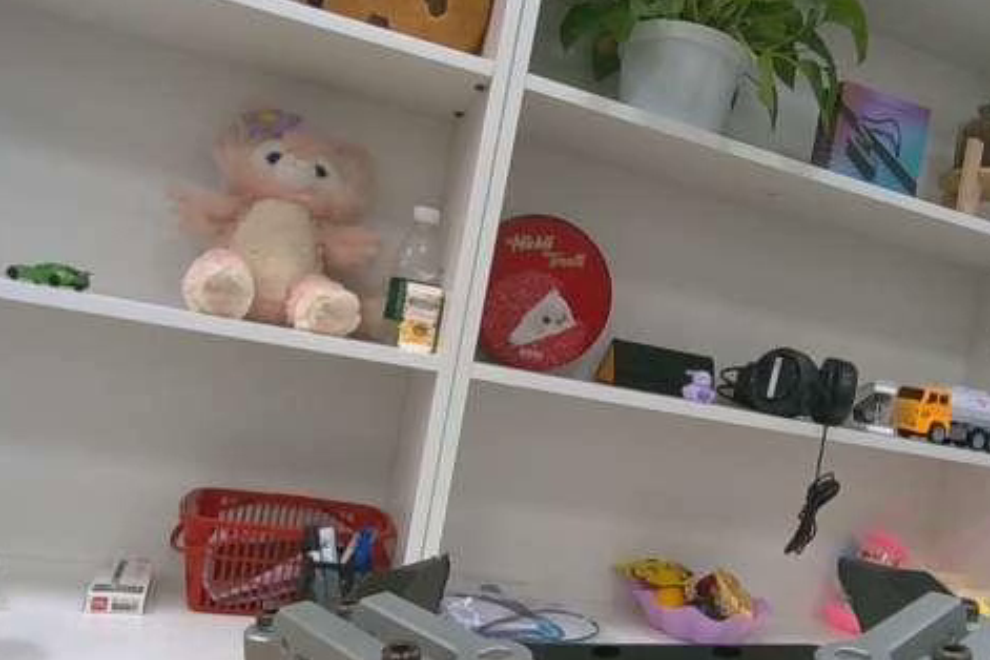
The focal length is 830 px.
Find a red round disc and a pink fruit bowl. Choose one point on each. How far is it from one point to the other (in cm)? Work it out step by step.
Red round disc: at (547, 299), depth ≈ 116.5 cm
Pink fruit bowl: at (679, 621), depth ≈ 117.3 cm
Gap across the image ≈ 49.5 cm
Depth gap = 117.3 - 116.5 = 0.8 cm
Distance = √(gap across the image² + depth gap²) = √(49.5² + 0.8²) = 49.5 cm
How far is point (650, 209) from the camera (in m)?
1.290
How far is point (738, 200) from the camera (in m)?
1.321
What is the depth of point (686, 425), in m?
1.344
